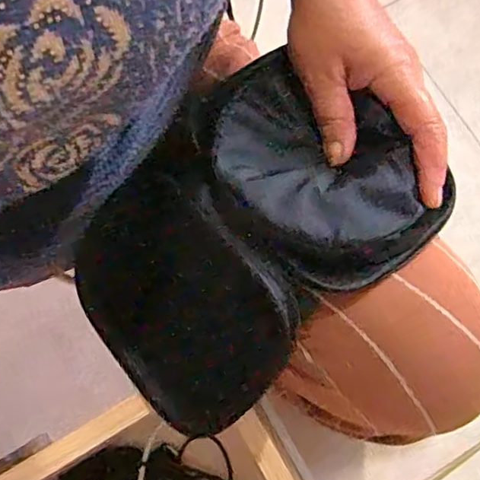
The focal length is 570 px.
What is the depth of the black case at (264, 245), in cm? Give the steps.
Edge pixels: (111, 355), (382, 103)
Actual span: about 22.0 cm
Span in pixels = sqrt((382 - 111)^2 + (355 - 103)^2) = 370 px
Distance = focal length * actual span / span in pixels = 570 * 22.0 / 370 = 33.9 cm
